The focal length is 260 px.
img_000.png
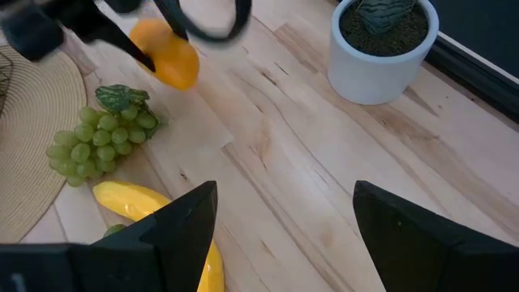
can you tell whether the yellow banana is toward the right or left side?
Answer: left
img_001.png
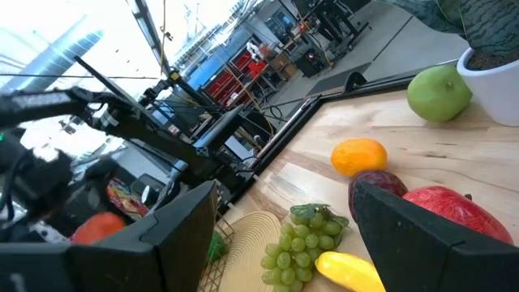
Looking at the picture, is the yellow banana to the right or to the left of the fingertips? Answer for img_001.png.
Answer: right
